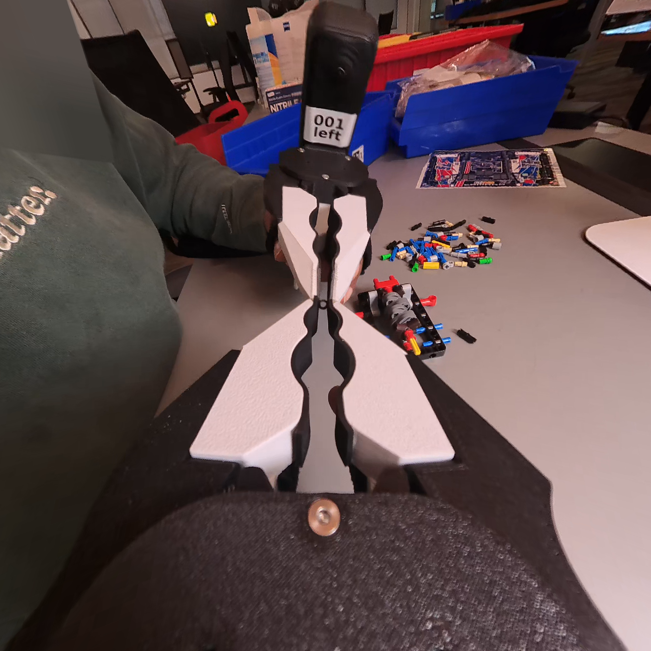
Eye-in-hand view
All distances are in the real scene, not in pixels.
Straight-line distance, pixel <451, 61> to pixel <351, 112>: 0.600 m.
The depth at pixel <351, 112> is 0.206 m.
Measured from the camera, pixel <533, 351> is 0.219 m away.
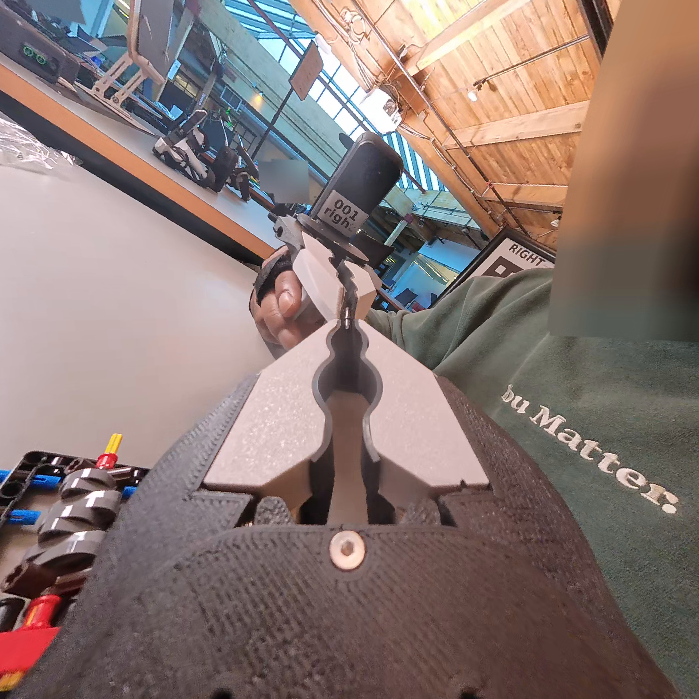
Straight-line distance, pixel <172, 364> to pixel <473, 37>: 4.728 m.
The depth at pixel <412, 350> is 0.428 m.
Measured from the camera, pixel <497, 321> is 0.332 m away.
